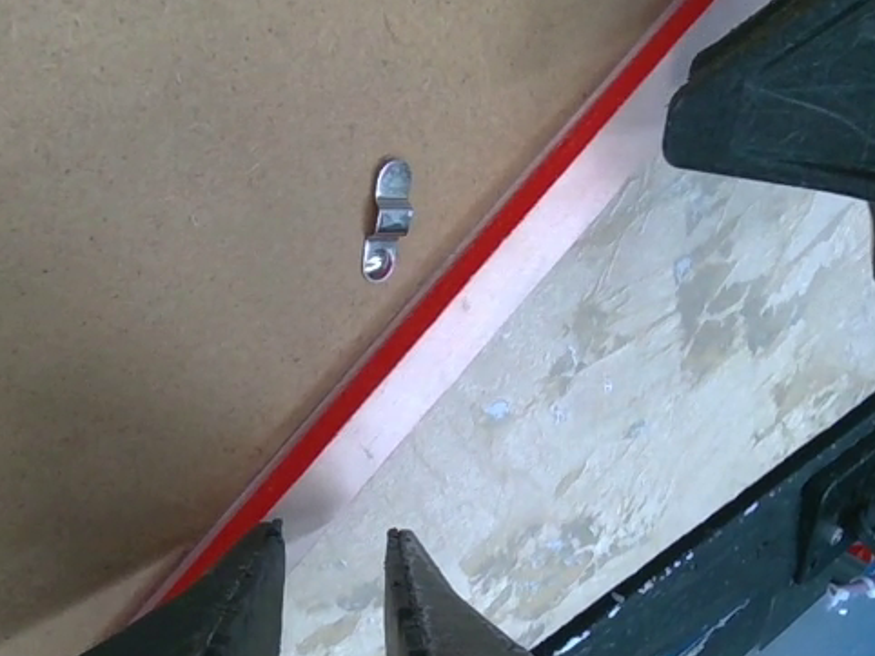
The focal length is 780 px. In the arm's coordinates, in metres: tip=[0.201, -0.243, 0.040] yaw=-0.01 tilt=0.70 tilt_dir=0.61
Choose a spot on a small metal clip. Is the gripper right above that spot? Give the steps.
Small metal clip: at (393, 184)
Going straight down, the gripper lands at: (297, 509)
Error right in the image ≈ 0.022 m
Error up in the image ≈ 0.062 m
Image right, in the arm's axes = (cos(yaw), sin(yaw)) = (cos(-0.01), sin(-0.01)) = (1.000, -0.010)
Image up, in the arm's axes = (-sin(yaw), cos(yaw)) = (0.010, 1.000)
Move = error right · image right + error up · image up = 0.022 · (1.000, -0.010) + 0.062 · (0.010, 1.000) = (0.023, 0.062) m
Goal = tip + move = (0.201, -0.243) + (0.023, 0.062) = (0.224, -0.181) m
Distance to move = √(0.023² + 0.062²) = 0.066 m
Lined up (within 0.02 m)? 0.066 ≥ 0.02, so no
